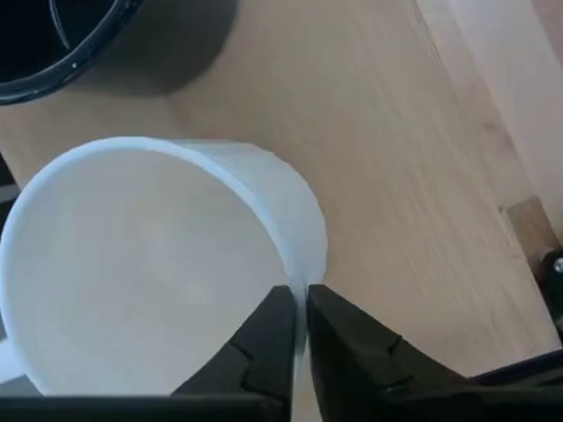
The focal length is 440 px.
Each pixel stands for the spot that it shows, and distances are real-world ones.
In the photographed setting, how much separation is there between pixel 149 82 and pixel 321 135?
8.1 cm

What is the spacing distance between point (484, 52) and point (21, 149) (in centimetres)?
29.2

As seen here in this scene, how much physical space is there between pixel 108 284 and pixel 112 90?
0.10 metres

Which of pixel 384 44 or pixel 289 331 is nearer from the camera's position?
pixel 289 331

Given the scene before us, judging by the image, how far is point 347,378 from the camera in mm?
69

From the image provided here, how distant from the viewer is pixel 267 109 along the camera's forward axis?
0.623 ft

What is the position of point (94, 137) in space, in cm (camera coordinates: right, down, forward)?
(-9.0, -3.6, 20.8)

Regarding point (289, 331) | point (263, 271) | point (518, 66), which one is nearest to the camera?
point (289, 331)

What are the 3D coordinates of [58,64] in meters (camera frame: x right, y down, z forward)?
(-0.055, -0.036, 0.105)

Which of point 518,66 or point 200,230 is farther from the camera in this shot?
point 518,66

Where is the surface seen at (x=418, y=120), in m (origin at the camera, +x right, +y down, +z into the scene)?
(0.054, -0.036, 0.181)

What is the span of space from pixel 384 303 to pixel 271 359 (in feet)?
0.46

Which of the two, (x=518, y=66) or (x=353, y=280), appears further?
(x=518, y=66)

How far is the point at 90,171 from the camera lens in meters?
0.12

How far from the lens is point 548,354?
7.46 inches

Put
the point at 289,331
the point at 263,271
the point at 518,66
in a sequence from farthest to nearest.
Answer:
the point at 518,66 > the point at 263,271 > the point at 289,331

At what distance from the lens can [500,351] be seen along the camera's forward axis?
191 millimetres

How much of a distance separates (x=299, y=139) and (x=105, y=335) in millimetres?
108

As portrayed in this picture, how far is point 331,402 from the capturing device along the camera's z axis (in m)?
0.08

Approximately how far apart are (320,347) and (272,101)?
5.02 inches

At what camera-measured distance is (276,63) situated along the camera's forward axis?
7.32 inches

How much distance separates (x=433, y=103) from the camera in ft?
0.59

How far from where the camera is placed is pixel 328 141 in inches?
7.41
